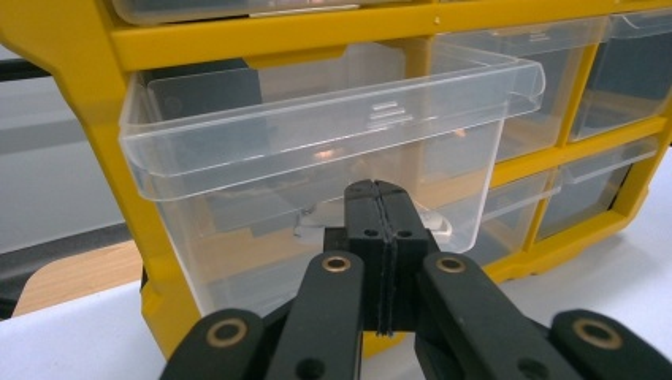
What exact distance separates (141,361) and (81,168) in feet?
3.39

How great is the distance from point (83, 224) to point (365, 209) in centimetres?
134.7

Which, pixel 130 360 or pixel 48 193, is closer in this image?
pixel 130 360

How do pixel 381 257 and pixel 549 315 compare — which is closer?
pixel 381 257

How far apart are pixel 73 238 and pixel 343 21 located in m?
1.41

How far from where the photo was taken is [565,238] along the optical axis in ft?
0.98

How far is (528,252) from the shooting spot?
0.935 feet

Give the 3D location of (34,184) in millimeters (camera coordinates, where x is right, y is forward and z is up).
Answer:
(-899, 1013, 17)

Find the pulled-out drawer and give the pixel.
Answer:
(317, 149)

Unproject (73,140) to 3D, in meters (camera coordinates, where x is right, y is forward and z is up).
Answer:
(-0.761, 0.987, 0.145)

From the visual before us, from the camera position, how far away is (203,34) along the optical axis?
0.11 m

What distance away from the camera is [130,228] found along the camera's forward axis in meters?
0.13

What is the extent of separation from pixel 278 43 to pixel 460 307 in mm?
105

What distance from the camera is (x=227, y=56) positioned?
11.7 centimetres

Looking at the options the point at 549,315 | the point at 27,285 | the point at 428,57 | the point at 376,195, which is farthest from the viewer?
the point at 27,285

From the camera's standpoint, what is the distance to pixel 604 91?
8.96 inches

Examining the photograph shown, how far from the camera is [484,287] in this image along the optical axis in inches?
2.61

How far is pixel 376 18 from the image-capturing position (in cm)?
13.4
